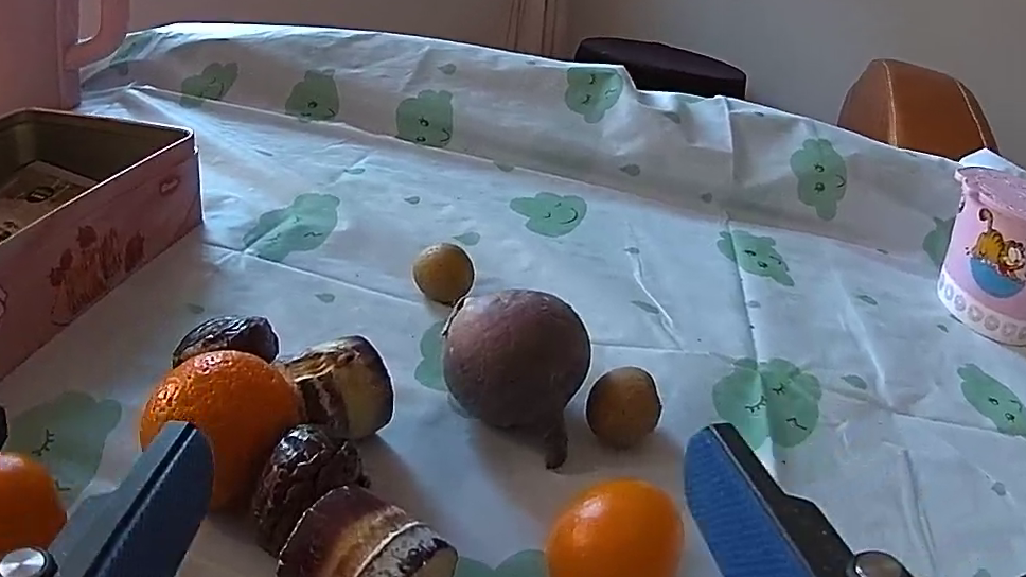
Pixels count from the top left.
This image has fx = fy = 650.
<question>Would it be accurate to say the orange @ (611, 549) is farther from the camera than the pink kettle @ (16, 52)?</question>
<answer>no</answer>
<question>If the pink kettle @ (16, 52) were moved to exactly where the purple-brown fruit @ (517, 353) is, would it look smaller in the photo?</question>
<answer>no</answer>
<question>Someone told to hand over the left one of the pink kettle @ (16, 52) and the orange @ (611, 549), as seen in this photo, gives the pink kettle @ (16, 52). Was that wrong?</question>
<answer>no</answer>
<question>Which side of the orange @ (611, 549) needs a block so the pink kettle @ (16, 52) can't slide sideways into it, left or right, from the camera's view?</question>
<answer>left</answer>
